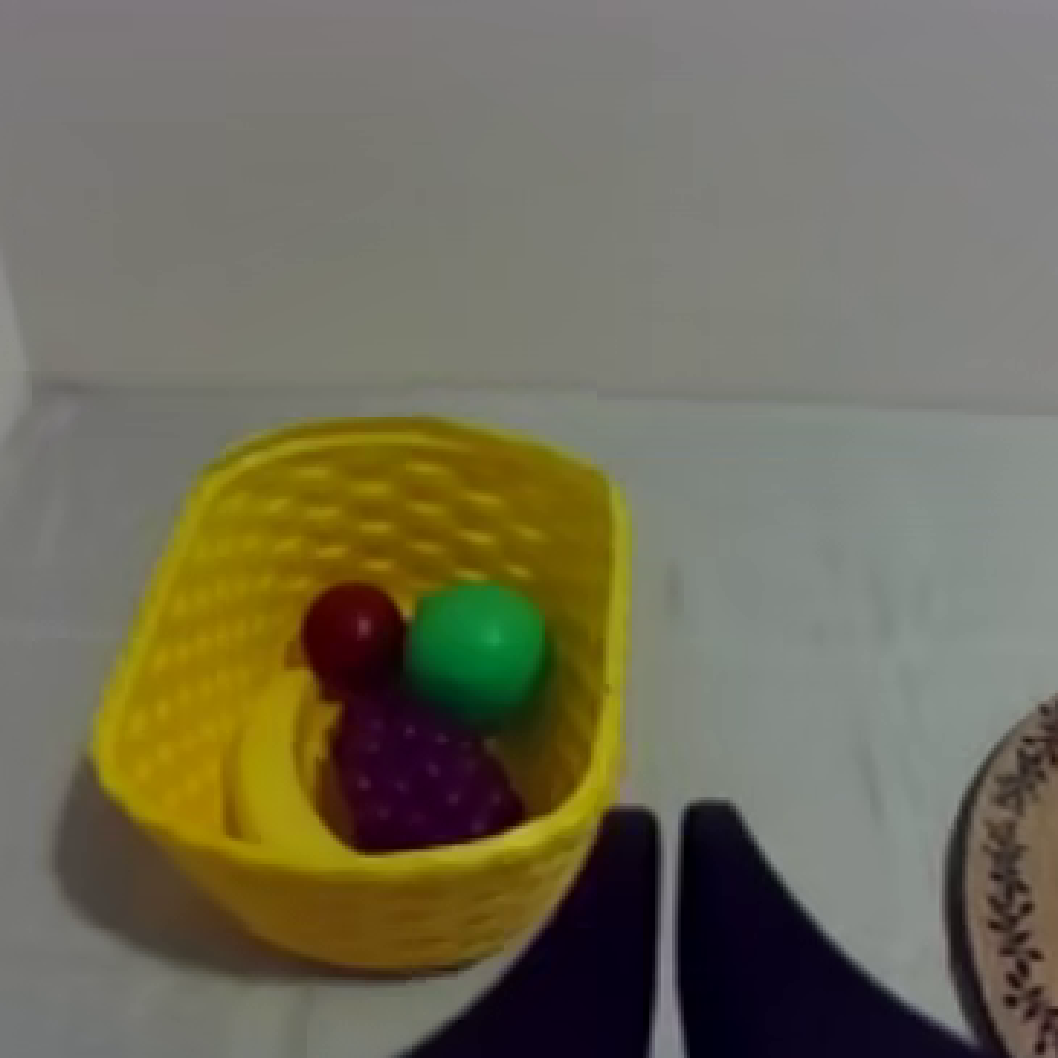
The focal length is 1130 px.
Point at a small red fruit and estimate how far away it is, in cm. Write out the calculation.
Location: (355, 627)
Edge pixels: (302, 639), (404, 639)
Size in the image = 404 − 302 = 102 px
Real size ≈ 4.6 cm
Distance from the camera = focal length × real size / size in the image = 1130 × 4.6 / 102 = 51.0 cm
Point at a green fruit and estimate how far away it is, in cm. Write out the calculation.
Location: (476, 642)
Edge pixels: (417, 620), (538, 681)
Size in the image = √((538 − 417)² + (681 − 620)²) = 136 px
Real size ≈ 5.8 cm
Distance from the camera = focal length × real size / size in the image = 1130 × 5.8 / 136 = 48.2 cm
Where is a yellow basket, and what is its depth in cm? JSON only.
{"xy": [410, 505], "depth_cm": 51.3}
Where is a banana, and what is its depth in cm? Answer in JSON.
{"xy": [273, 752], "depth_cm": 44.7}
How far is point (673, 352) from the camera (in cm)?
70.2
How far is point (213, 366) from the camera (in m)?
0.674
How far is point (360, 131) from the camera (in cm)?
59.1
